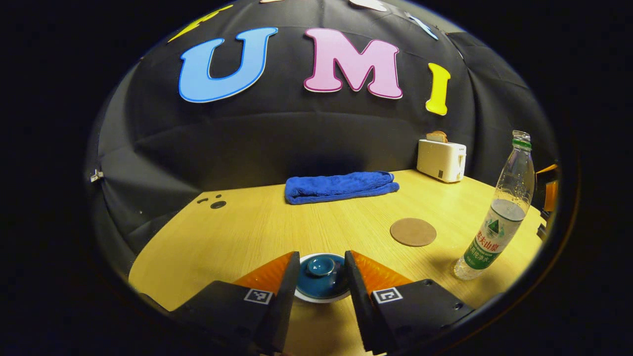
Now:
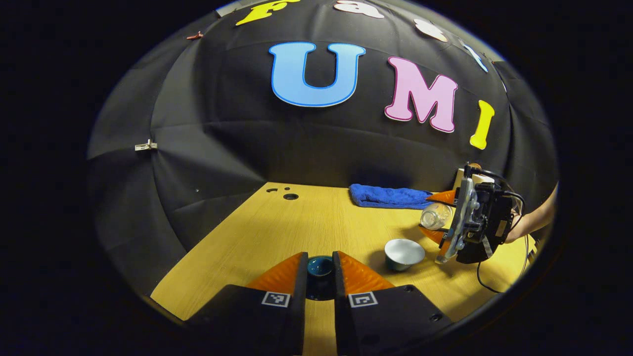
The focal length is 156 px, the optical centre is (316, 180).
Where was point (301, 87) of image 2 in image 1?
[205, 82]
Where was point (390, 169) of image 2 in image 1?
[329, 153]
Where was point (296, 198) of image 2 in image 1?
[224, 205]
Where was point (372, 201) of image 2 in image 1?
[308, 196]
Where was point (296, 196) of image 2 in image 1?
[225, 202]
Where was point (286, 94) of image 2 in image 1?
[191, 93]
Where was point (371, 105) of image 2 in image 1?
[287, 81]
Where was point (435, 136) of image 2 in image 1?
[380, 105]
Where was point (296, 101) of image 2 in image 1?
[202, 98]
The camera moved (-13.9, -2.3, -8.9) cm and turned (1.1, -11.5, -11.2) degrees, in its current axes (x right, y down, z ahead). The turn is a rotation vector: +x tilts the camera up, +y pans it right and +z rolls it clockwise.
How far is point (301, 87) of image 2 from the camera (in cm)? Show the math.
In image 1: (205, 82)
Lens distortion: too large to triangulate
Depth ~ 42.6 cm
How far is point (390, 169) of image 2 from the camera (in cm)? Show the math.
In image 1: (329, 153)
Lens distortion: too large to triangulate
Depth ~ 58.7 cm
